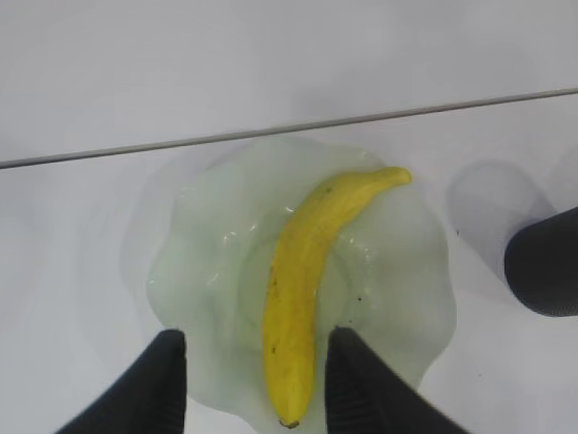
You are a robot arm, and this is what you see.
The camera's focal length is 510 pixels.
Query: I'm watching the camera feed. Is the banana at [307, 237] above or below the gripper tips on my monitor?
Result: In the shot, the banana at [307, 237] is above the gripper tips.
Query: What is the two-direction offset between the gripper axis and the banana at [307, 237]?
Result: The gripper should go 4.1 centimetres right and 6.7 centimetres down.
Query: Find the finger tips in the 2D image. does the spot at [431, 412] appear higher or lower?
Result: The spot at [431, 412] is lower in the 2D image.
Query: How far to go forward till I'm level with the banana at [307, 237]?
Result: I'd say 25.3 centimetres.
